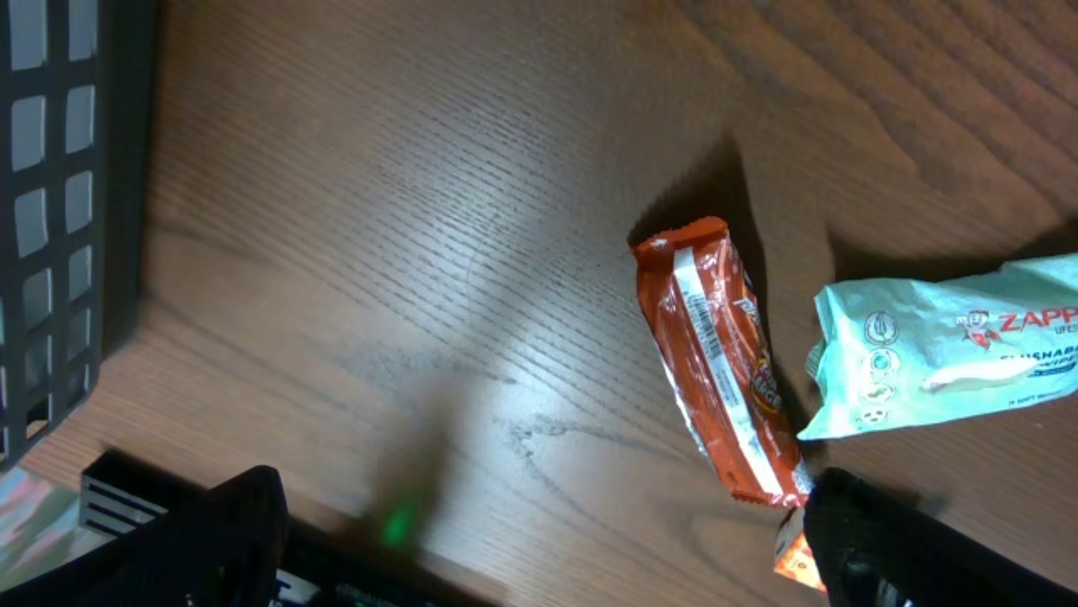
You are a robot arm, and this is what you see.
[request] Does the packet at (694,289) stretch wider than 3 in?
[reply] no
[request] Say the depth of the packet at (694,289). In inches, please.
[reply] That's 9.2 in.
